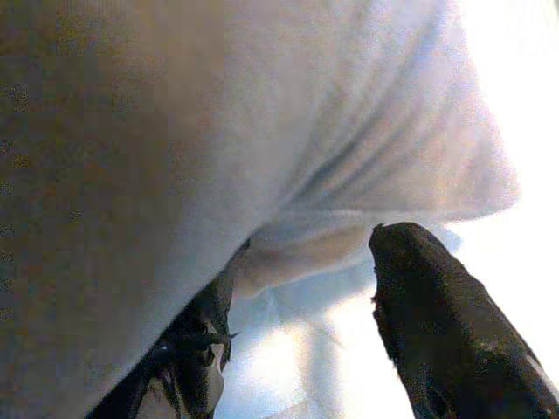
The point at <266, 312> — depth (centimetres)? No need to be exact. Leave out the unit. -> 17
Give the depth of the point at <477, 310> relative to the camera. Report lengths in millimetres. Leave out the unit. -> 64
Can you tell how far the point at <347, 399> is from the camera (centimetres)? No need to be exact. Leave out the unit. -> 16
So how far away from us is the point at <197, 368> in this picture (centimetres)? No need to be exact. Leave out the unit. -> 7
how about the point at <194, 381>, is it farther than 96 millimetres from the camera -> no
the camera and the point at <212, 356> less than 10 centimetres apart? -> yes
